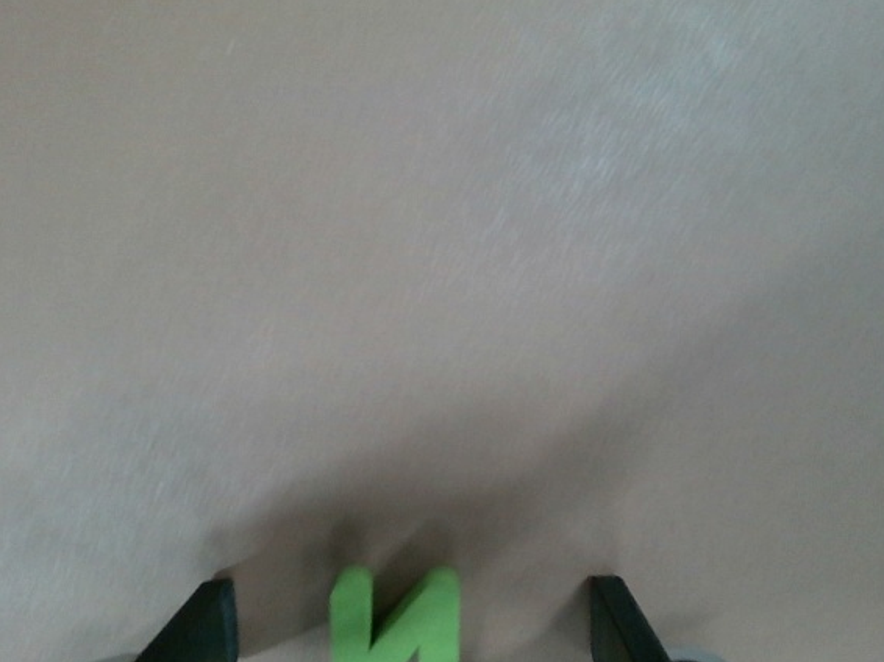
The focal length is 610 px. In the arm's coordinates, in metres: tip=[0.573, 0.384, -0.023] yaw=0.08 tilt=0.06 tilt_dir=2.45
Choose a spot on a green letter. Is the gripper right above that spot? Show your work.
Green letter: at (422, 626)
Where the gripper would land: (411, 590)
Error right in the image ~ 0.004 m
Error up in the image ~ 0.003 m
Image right, in the arm's axes = (cos(yaw), sin(yaw)) = (cos(0.08), sin(0.08)) = (0.997, 0.080)
Image up, in the arm's axes = (-sin(yaw), cos(yaw)) = (-0.080, 0.997)
Move = error right * image right + error up * image up = 0.004 * (0.997, 0.080) + 0.003 * (-0.080, 0.997) = (0.004, 0.003) m
Target = tip + move = (0.573, 0.384) + (0.004, 0.003) = (0.577, 0.387) m
Distance to move = sqrt(0.004**2 + 0.003**2) = 0.005 m
Lined up (within 0.02 m)? 0.005 < 0.02, so yes
